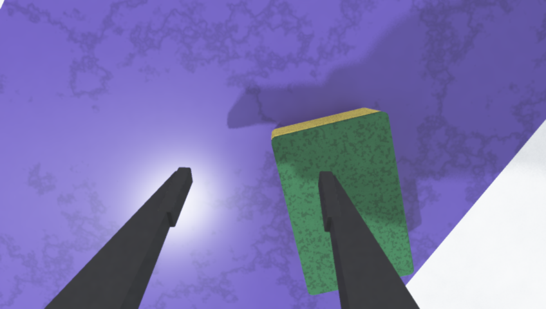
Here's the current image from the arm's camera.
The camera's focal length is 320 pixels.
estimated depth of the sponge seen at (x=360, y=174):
0.168 m
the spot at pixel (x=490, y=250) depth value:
0.219 m
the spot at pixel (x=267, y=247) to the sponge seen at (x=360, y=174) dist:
0.089 m
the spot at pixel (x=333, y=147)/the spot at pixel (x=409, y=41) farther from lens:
The spot at pixel (x=409, y=41)
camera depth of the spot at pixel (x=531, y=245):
0.218 m
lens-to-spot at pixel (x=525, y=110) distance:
0.199 m
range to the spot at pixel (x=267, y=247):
0.218 m
